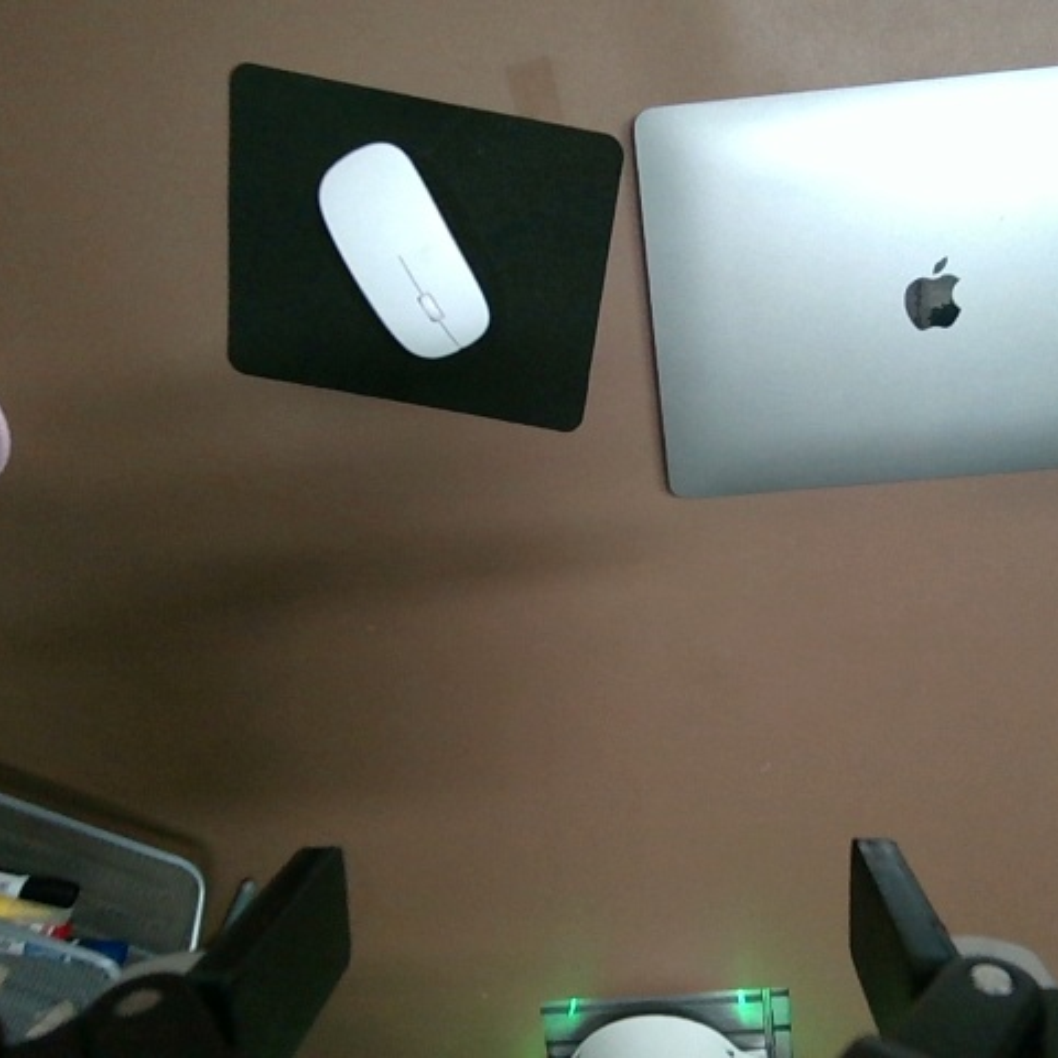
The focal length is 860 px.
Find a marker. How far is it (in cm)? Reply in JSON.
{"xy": [60, 887], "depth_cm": 57.8}
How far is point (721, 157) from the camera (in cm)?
43.7
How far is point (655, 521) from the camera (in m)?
0.518
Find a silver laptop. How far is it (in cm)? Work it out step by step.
Position in the image: (926, 276)
Opposite edges: (934, 80), (972, 473)
Apparent size = sqrt((972 - 934)^2 + (473 - 80)^2) = 395 px
Real size: about 20.9 cm
Depth = focal length * real size / apparent size = 860 * 20.9 / 395 = 45.5 cm
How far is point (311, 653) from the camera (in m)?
0.555
